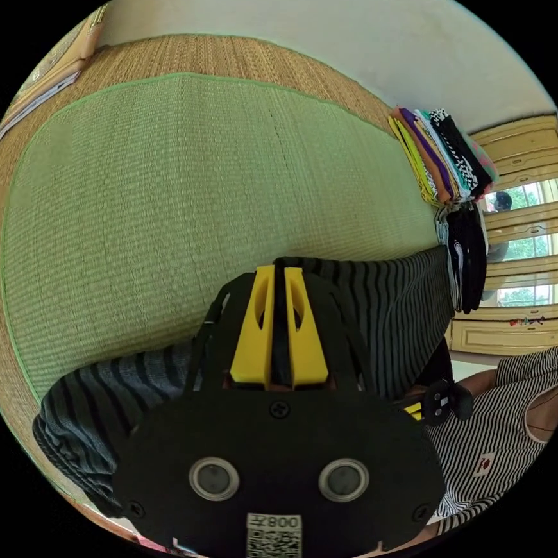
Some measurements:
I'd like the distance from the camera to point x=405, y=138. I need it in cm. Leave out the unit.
48.3

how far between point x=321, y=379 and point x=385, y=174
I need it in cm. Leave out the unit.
53.7

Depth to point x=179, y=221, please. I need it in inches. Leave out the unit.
6.9

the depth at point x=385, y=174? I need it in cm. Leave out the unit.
39.2

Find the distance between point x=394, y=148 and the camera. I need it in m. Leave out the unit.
0.457

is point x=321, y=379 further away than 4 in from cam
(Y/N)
N

